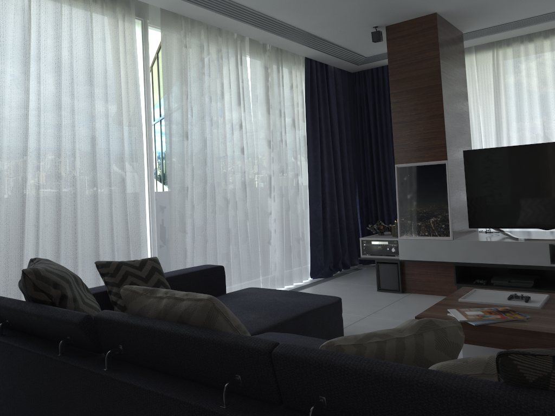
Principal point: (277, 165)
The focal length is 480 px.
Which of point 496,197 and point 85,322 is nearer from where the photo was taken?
point 85,322

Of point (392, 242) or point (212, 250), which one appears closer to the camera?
point (212, 250)

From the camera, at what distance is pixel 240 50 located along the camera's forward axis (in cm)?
468

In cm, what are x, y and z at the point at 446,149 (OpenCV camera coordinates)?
(150, -14, 427)

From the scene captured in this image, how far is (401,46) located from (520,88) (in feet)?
5.48

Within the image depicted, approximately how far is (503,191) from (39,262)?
3586mm

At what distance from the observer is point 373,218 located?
6.18m

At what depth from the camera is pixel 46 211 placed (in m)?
3.16

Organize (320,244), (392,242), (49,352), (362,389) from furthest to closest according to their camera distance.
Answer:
(320,244), (392,242), (49,352), (362,389)

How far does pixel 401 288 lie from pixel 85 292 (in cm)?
303

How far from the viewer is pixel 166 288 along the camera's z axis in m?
2.85

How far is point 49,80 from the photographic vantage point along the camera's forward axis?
3235mm

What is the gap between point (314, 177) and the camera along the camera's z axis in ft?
18.3

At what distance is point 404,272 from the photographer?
449 centimetres

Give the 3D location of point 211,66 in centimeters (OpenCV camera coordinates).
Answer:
(-61, -91, 444)

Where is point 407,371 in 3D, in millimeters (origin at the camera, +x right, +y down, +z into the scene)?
(278, 443, 1026)

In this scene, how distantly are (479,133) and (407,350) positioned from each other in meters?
4.82

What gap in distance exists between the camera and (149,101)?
395 cm

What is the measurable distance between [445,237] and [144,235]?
2.56 m

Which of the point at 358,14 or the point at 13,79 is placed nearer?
the point at 13,79

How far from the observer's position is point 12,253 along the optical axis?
9.68 ft

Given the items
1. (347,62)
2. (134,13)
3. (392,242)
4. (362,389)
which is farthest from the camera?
(347,62)

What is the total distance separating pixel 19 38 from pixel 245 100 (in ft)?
7.05
